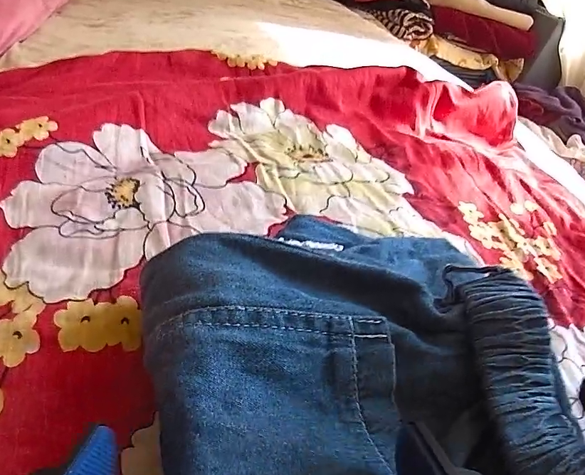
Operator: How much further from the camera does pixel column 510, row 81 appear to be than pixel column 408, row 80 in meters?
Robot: about 1.14 meters
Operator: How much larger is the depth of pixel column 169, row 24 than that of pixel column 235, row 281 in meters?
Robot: about 0.59 meters
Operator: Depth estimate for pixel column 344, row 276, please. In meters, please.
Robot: about 0.16 meters
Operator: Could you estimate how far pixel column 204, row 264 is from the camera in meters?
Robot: about 0.15 meters
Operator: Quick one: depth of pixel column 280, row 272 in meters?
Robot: about 0.16 meters
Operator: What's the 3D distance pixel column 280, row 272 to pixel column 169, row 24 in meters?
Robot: about 0.75 meters
